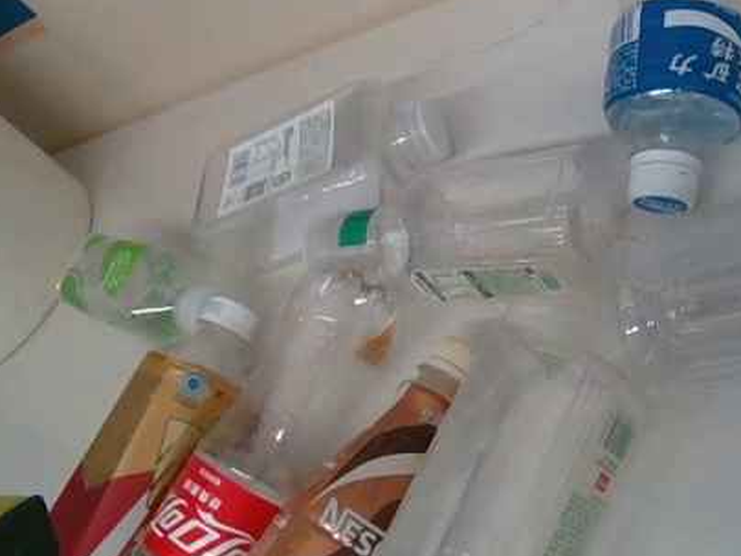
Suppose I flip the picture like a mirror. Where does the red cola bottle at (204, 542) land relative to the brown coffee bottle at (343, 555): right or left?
right

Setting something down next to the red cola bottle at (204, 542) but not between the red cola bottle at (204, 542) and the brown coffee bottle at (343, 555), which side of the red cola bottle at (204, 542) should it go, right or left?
left

